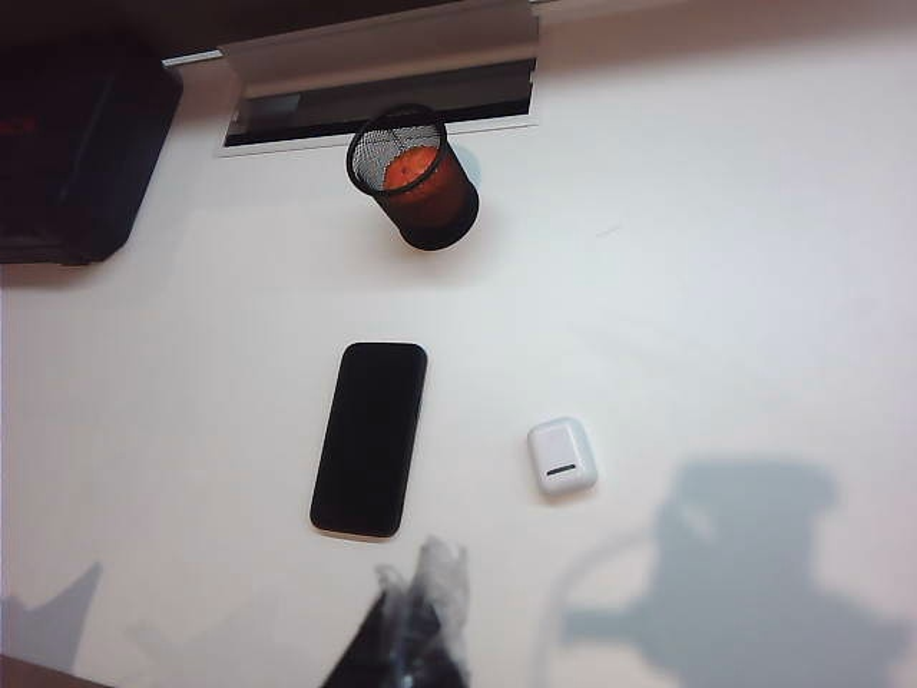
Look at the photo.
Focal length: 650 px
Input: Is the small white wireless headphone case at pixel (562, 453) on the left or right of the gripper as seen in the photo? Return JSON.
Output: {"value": "right"}
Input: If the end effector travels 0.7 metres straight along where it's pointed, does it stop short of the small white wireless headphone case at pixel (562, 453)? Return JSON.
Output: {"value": false}
